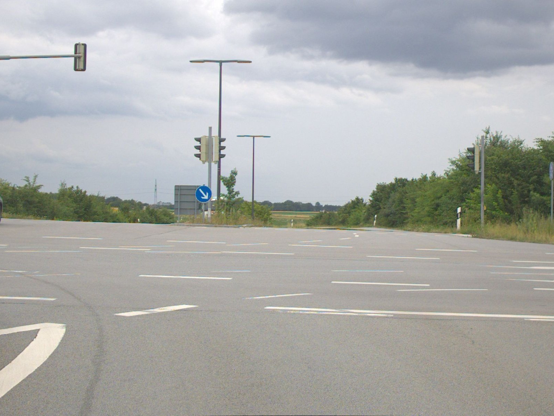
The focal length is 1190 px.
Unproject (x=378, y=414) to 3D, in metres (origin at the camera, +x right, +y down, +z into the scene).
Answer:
(0.69, 1.39, 8.07)

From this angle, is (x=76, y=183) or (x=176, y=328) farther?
(x=76, y=183)

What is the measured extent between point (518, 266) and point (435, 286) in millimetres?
5595

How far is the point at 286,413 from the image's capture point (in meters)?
8.09

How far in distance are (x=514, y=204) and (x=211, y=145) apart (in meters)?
13.0

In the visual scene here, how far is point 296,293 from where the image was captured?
16.1 m

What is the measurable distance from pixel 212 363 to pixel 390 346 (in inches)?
82.7

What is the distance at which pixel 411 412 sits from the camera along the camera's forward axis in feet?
26.8

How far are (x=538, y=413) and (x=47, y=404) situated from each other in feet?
11.0

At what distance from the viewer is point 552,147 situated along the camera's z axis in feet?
163

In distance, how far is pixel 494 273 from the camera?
68.5ft

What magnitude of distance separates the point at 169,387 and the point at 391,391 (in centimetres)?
169

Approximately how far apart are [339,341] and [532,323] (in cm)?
293

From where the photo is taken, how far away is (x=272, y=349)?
10825mm

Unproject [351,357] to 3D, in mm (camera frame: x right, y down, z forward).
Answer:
(662, 1327, 10597)

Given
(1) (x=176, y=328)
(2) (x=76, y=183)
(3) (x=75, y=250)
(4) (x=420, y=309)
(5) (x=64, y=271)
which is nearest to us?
(1) (x=176, y=328)

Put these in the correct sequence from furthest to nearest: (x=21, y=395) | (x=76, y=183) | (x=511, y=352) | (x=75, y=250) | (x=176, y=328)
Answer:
(x=76, y=183)
(x=75, y=250)
(x=176, y=328)
(x=511, y=352)
(x=21, y=395)

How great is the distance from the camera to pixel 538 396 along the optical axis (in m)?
8.81

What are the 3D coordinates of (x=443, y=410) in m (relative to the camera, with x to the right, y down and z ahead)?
(1.15, 1.39, 8.19)

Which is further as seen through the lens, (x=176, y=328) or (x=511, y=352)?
(x=176, y=328)

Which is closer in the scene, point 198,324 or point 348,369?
point 348,369

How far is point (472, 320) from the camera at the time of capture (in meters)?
13.5

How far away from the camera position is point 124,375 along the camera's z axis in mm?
9220
